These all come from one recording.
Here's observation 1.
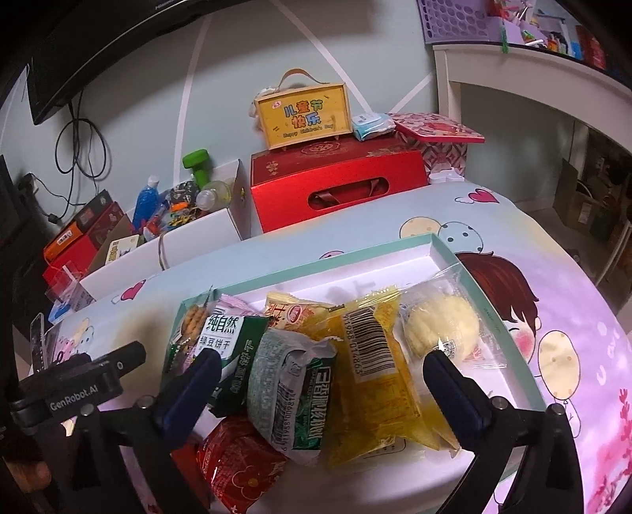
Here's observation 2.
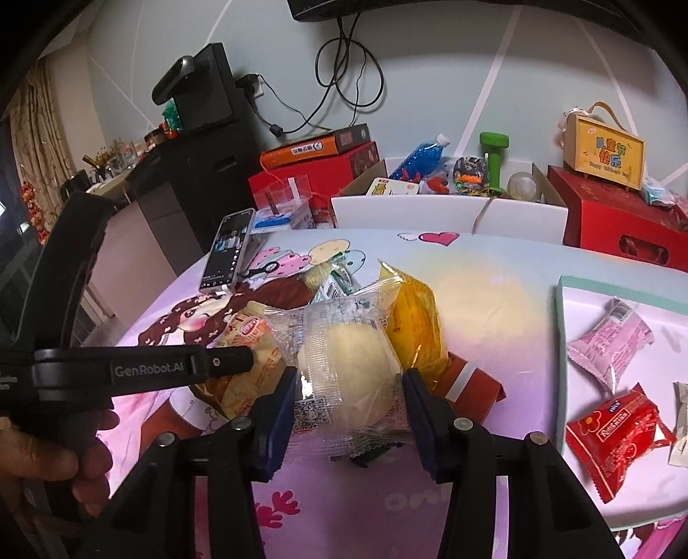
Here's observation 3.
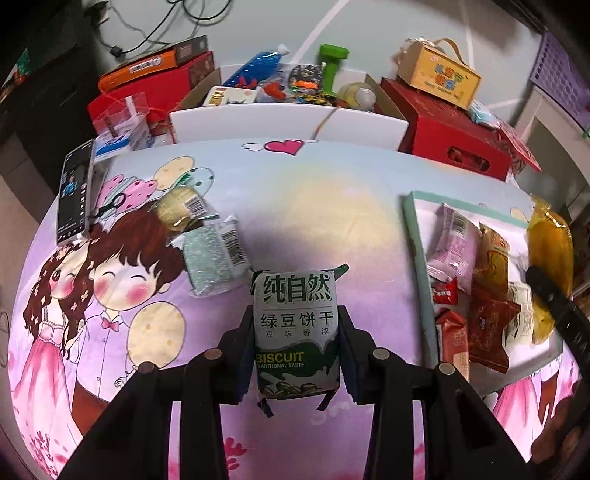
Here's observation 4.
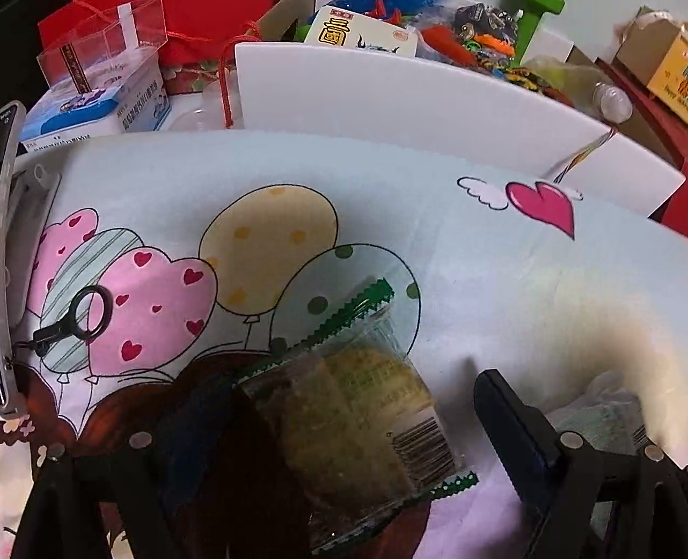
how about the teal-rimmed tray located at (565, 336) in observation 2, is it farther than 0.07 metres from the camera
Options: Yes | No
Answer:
Yes
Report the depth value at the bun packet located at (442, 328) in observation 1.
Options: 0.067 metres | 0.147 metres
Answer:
0.147 metres
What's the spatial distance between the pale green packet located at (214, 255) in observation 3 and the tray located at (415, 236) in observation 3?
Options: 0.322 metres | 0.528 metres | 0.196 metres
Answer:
0.196 metres
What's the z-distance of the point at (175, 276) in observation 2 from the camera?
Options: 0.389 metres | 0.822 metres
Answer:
0.822 metres
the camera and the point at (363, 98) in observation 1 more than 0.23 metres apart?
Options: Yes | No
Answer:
Yes
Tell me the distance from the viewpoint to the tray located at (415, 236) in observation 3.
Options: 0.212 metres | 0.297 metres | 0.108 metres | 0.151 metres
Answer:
0.212 metres
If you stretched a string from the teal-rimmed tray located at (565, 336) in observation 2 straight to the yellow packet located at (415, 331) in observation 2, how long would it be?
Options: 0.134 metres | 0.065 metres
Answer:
0.134 metres
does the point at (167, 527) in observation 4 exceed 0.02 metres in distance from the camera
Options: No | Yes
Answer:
Yes
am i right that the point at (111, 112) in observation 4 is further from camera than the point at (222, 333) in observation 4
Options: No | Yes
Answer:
Yes
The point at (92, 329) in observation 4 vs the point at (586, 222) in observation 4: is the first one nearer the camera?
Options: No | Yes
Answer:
Yes
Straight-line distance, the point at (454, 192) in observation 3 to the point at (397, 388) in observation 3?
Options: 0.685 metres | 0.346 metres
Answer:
0.346 metres
